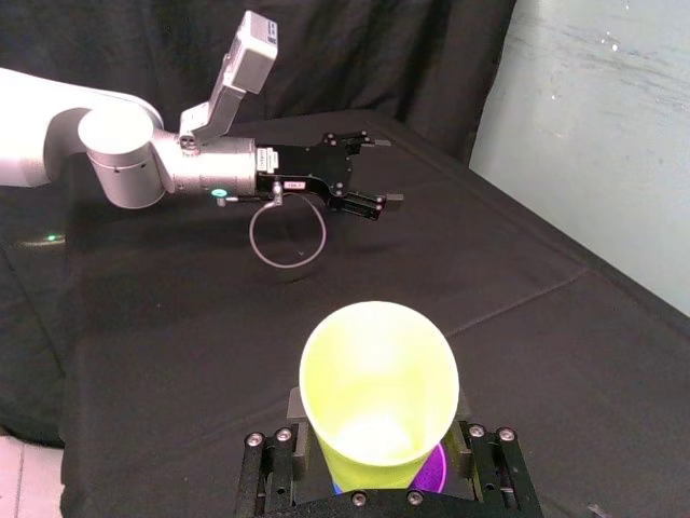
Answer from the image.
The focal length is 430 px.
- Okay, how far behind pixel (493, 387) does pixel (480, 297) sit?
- 0.092 m
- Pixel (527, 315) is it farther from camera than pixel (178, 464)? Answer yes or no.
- yes
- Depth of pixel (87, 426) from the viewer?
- 0.333 m
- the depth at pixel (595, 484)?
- 0.326 m
